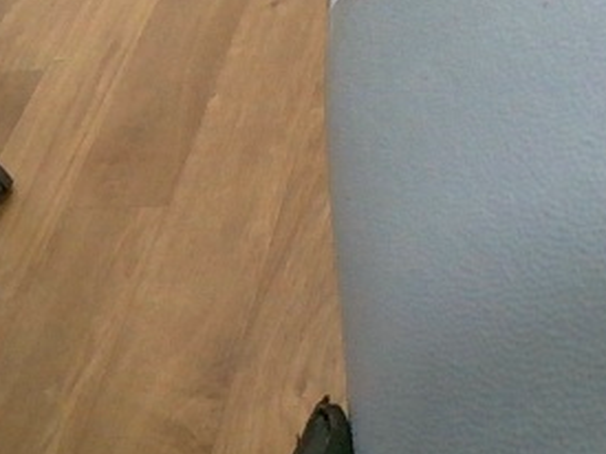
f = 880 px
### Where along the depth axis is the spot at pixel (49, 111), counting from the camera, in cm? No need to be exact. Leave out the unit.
91

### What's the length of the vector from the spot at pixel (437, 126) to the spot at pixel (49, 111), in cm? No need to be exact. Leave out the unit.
88

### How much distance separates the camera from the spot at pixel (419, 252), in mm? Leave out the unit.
77

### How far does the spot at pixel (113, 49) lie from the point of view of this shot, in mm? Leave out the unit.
941

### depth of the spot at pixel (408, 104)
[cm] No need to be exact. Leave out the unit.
9

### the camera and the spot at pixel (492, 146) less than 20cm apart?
yes

